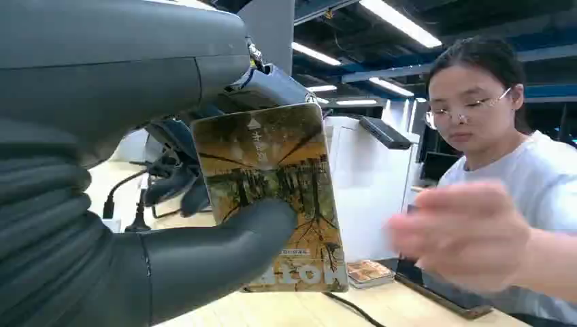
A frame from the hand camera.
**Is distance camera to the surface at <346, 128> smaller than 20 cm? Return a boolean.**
false

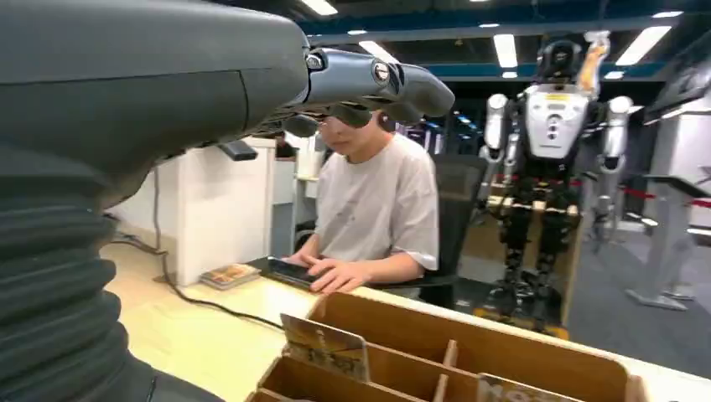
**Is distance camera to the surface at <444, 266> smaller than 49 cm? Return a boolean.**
false

